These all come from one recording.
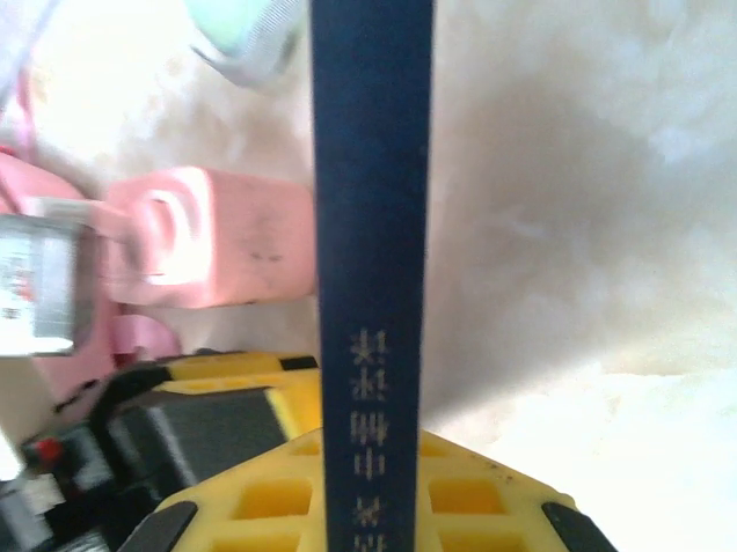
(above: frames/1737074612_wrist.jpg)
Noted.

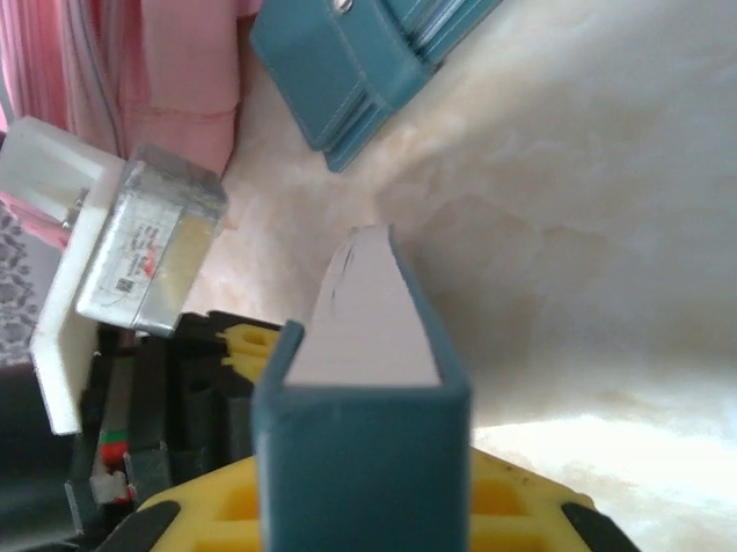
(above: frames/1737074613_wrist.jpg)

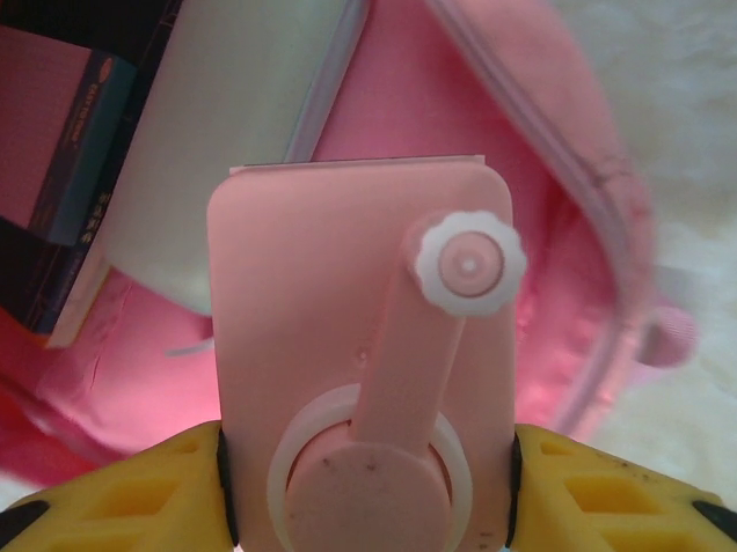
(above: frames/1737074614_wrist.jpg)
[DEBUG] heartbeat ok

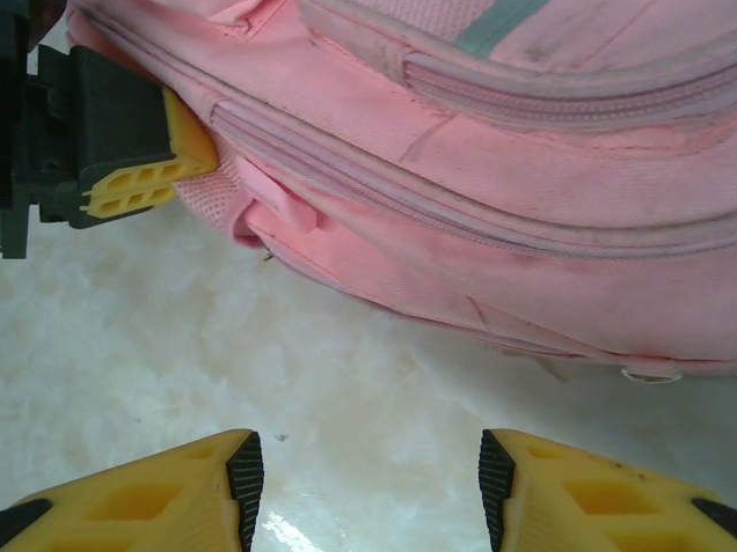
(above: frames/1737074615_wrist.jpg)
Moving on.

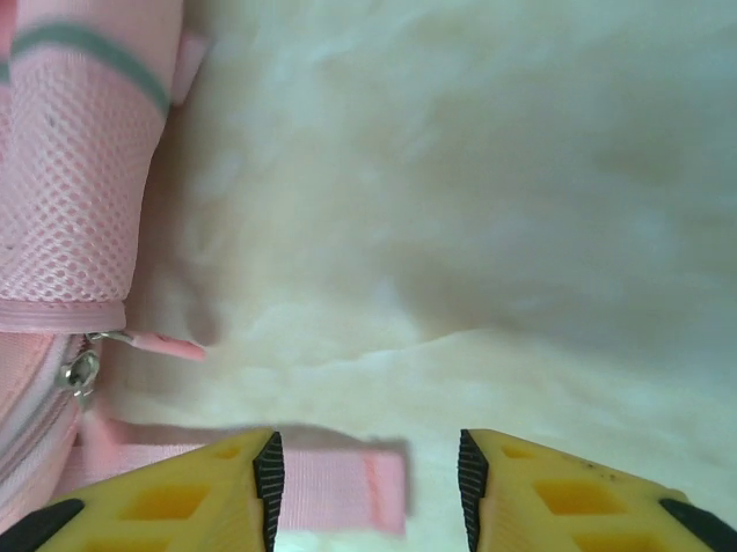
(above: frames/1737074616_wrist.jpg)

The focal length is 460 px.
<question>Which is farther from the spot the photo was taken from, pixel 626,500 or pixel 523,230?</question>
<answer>Pixel 523,230</answer>
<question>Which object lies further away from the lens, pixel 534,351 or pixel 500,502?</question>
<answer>Pixel 534,351</answer>
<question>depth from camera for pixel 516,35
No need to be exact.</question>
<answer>0.16 metres</answer>
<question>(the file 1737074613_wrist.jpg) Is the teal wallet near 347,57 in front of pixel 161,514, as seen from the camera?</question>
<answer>No</answer>
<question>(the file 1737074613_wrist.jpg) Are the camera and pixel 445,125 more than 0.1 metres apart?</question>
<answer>Yes</answer>
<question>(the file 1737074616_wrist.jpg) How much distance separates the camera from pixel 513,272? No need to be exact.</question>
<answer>0.15 metres</answer>
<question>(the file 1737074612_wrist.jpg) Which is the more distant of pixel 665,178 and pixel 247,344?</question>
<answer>Pixel 247,344</answer>
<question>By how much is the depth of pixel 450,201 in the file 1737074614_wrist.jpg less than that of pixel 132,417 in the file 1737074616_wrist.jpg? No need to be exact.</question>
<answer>0.10 metres</answer>
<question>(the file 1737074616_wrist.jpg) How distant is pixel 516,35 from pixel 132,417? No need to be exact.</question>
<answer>0.20 metres</answer>
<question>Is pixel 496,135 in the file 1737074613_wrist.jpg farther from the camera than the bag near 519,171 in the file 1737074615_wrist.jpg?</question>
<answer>Yes</answer>
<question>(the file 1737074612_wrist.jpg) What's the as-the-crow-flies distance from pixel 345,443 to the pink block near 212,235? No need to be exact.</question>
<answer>0.13 metres</answer>
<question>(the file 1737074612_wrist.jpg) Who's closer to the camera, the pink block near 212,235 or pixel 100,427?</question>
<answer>Pixel 100,427</answer>
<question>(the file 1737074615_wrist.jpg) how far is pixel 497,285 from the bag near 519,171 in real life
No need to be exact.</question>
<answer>0.03 metres</answer>
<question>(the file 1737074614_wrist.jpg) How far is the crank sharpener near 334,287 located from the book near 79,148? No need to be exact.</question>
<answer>0.20 metres</answer>
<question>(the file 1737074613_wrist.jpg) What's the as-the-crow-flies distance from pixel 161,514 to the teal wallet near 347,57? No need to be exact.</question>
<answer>0.15 metres</answer>
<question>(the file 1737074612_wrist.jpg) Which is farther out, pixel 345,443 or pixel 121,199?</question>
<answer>Pixel 121,199</answer>
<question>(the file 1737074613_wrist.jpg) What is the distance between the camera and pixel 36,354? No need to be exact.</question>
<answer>0.11 metres</answer>
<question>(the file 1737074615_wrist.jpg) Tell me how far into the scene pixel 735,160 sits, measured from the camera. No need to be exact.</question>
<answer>0.10 metres</answer>
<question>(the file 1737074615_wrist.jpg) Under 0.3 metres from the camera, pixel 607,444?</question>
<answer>Yes</answer>
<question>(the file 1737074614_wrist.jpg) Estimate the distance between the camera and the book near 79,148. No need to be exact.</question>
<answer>0.22 metres</answer>
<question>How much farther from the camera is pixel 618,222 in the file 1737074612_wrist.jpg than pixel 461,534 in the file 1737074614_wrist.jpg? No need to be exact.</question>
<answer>0.07 metres</answer>
